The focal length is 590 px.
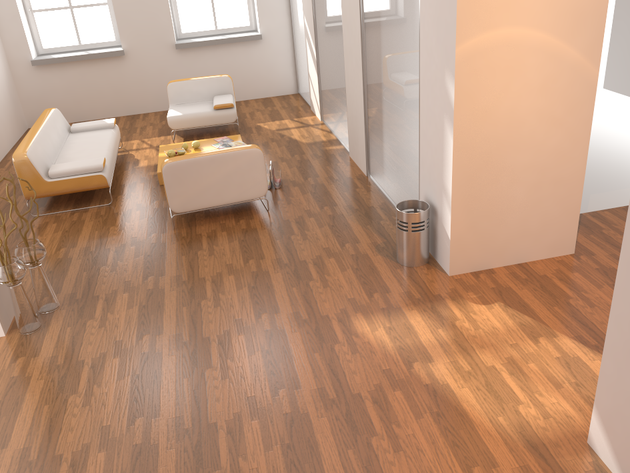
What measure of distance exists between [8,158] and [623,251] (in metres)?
7.67

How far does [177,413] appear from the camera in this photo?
3263mm

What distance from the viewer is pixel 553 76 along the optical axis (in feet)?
12.5

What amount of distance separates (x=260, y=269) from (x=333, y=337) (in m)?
1.08

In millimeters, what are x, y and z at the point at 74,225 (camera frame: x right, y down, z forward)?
(-2315, -103, 5670)

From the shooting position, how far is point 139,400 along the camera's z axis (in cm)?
338

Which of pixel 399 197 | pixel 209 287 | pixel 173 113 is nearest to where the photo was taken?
pixel 209 287

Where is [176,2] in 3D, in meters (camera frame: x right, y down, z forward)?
(-2.14, -3.61, 9.12)

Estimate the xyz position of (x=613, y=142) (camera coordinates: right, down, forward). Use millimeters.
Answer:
(4526, -1428, 9015)

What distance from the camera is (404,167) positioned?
500cm

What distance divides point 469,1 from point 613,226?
2384 mm

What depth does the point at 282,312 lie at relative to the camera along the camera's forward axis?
4.07 meters

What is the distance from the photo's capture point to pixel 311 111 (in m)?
8.73

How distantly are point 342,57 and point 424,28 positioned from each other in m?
2.56

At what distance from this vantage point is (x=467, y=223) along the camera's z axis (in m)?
4.16

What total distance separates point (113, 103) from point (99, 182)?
12.4 ft

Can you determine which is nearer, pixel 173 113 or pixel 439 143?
pixel 439 143

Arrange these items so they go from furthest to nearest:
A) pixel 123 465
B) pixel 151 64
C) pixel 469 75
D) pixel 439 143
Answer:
pixel 151 64 → pixel 439 143 → pixel 469 75 → pixel 123 465

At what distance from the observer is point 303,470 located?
2848 mm

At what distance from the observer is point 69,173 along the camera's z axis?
19.3 feet

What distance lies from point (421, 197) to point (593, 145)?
557cm

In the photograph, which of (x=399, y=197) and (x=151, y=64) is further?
(x=151, y=64)

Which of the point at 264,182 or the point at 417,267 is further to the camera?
the point at 264,182
